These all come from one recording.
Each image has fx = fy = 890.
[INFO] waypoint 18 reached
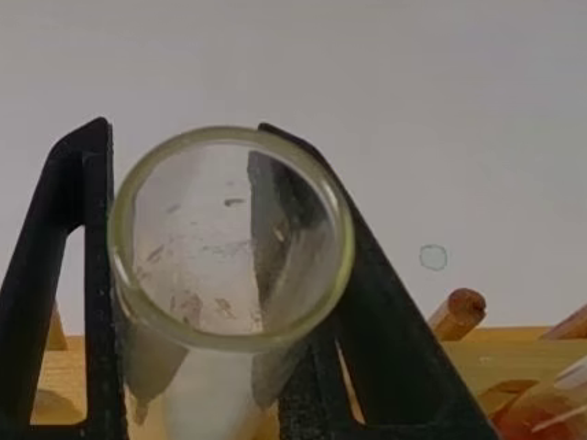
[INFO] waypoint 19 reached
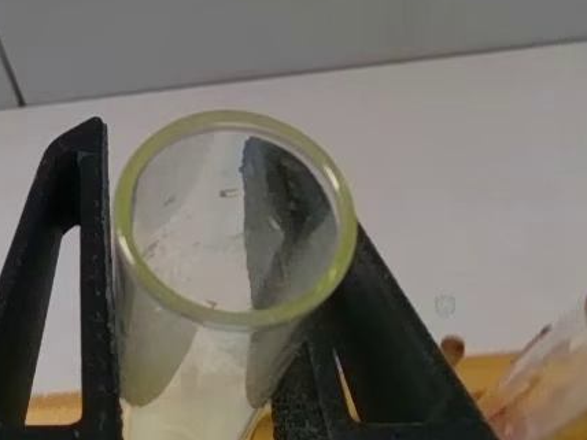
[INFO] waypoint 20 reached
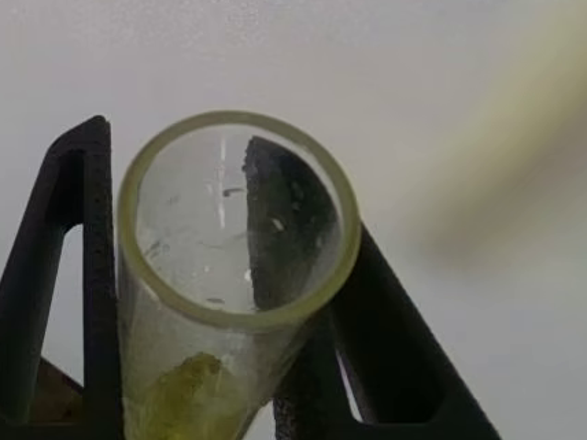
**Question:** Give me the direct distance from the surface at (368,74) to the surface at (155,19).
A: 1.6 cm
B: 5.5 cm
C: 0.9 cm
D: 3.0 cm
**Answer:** B

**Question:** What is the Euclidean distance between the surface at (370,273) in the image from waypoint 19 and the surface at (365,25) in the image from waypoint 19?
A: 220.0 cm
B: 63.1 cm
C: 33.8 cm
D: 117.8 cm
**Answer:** C

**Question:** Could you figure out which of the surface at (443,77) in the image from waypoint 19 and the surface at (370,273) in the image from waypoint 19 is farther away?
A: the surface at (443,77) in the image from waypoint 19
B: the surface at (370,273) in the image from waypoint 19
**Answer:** A

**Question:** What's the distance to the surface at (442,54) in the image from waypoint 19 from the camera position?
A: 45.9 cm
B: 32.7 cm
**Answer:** A

